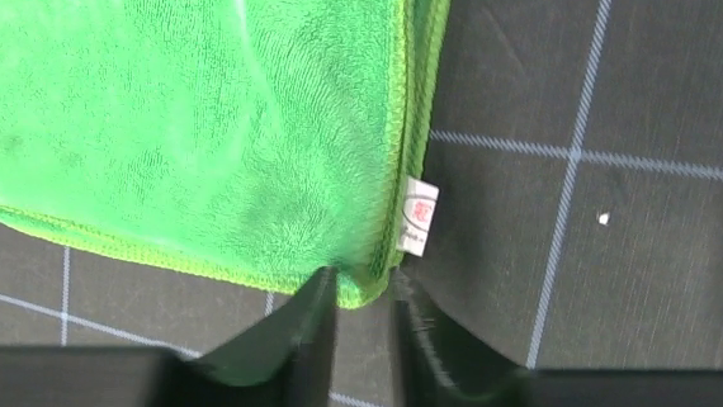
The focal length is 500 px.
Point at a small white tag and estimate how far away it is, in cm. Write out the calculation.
Location: (420, 198)
Endpoints: (406, 251), (423, 182)
Size in the image = sqrt((423 - 406)**2 + (251 - 182)**2) = 71 px
Physical size ~ 2.5 cm
Depth = focal length * physical size / size in the image = 500 * 2.5 / 71 = 17.6 cm
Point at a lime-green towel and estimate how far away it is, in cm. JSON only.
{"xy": [197, 96], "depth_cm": 17.9}
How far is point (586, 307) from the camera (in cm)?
16.8
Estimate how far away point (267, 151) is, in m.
0.174
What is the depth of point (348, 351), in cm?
19.7
